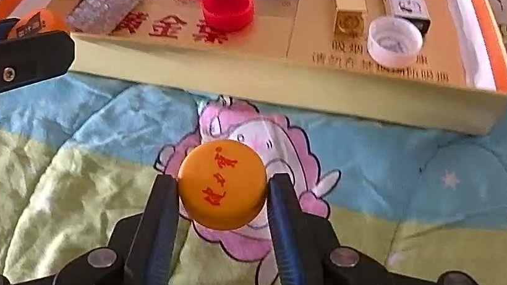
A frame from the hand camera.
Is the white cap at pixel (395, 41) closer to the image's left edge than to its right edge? no
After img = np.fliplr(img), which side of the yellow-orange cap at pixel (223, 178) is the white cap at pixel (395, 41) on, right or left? left
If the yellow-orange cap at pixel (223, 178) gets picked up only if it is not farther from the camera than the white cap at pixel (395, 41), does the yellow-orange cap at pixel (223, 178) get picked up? yes
